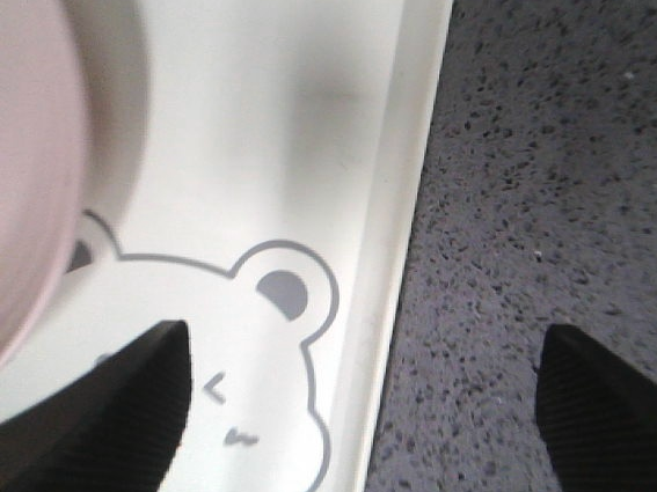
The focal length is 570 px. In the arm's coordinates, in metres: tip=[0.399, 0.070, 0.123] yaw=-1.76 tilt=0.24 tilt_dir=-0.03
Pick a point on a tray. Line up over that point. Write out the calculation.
Tray: pixel (263, 92)
Spot straight below the gripper: (375, 298)
Error right in the image: about -0.036 m
Error up in the image: about 0.061 m
Image right, in the arm's axes = (cos(yaw), sin(yaw)) = (cos(-1.76), sin(-1.76)) = (-0.188, -0.982)
Image up, in the arm's axes = (-sin(yaw), cos(yaw)) = (0.982, -0.188)
Move = error right * image right + error up * image up = -0.036 * (-0.188, -0.982) + 0.061 * (0.982, -0.188) = (0.067, 0.024) m
Target = tip + move = (0.399, 0.070) + (0.067, 0.024) = (0.466, 0.094) m
Length of the move = sqrt(0.067^2 + 0.024^2) = 0.071 m
Lined up to begin with (within 0.02 m)? 0.071 >= 0.02, so no
